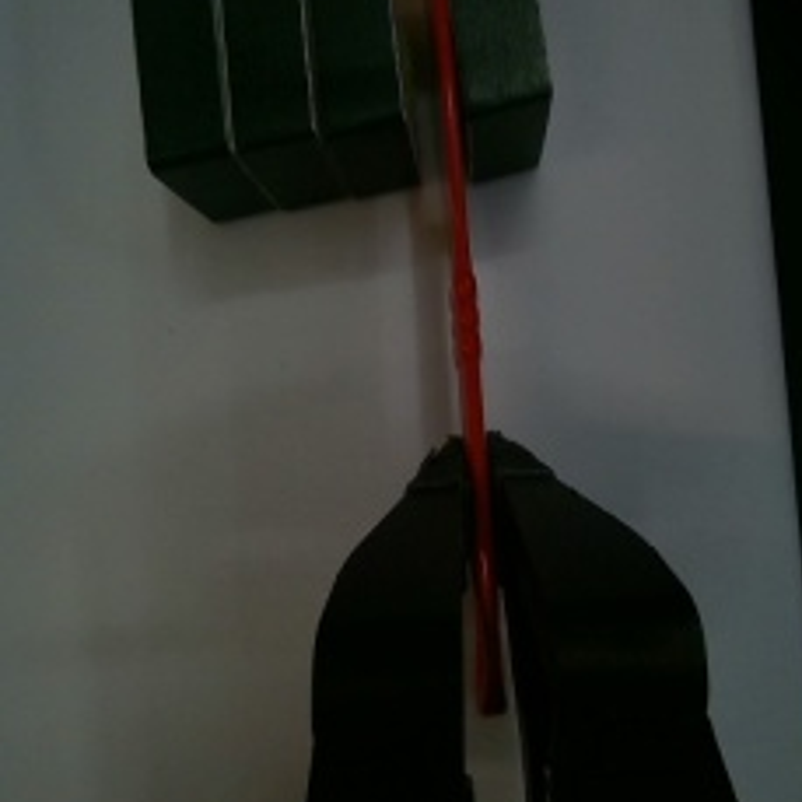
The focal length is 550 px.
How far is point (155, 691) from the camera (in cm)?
16.7
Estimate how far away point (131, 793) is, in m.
0.167
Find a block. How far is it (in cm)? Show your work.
Location: (267, 36)
Edge pixels: (227, 91), (310, 75)
Size in pixels = sqrt((310 - 227)^2 + (91 - 75)^2) = 85 px
Physical size: about 2.0 cm
Distance from the camera = focal length * physical size / size in pixels = 550 * 2.0 / 85 = 12.9 cm
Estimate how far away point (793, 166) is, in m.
0.157
